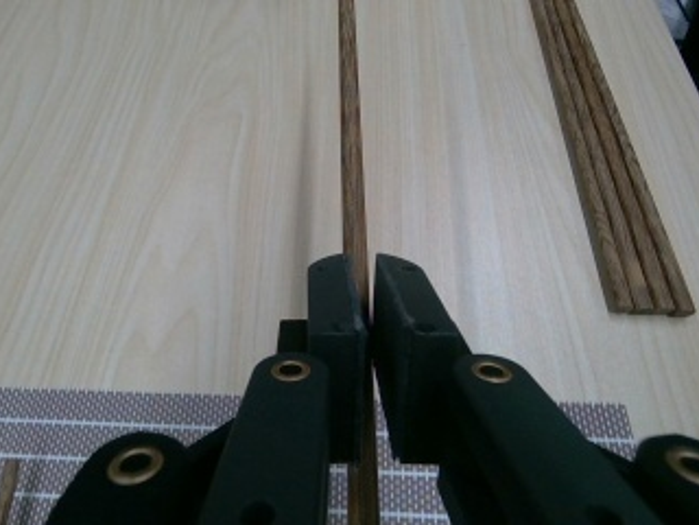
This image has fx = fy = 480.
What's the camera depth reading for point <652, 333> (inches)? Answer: That's 7.2 inches.
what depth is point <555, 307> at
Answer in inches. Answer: 7.5 inches, roughly.
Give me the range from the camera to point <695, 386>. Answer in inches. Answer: I'd estimate 6.9 inches.
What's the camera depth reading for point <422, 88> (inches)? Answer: Estimated at 9.9 inches.
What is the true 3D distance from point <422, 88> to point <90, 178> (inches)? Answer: Close to 7.0 inches.
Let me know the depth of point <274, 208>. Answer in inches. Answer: Roughly 8.6 inches.
